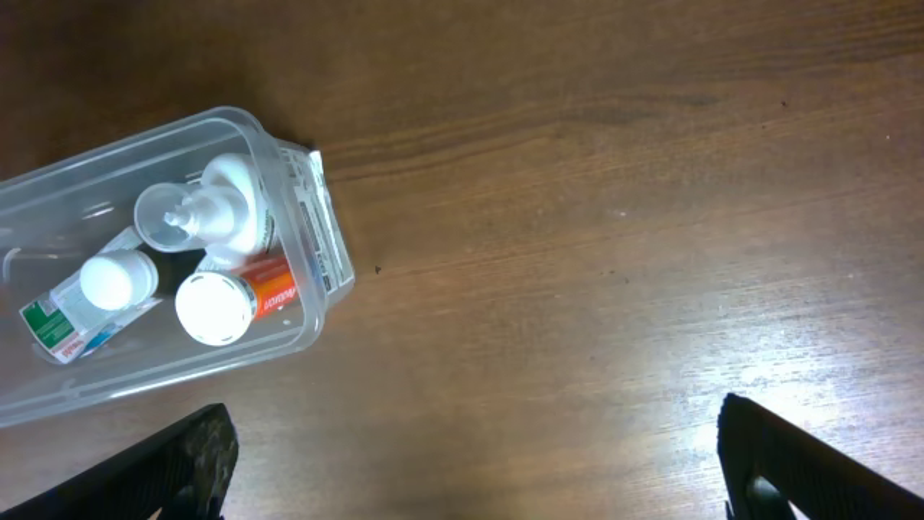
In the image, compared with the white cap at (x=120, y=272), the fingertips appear lower.
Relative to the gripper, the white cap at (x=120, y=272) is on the left.
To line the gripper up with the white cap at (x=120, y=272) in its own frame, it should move 17.4 centimeters to the left and 3.4 centimeters down.
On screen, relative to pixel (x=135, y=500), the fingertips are higher.
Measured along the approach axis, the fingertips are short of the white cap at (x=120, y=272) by 14.1 centimeters.
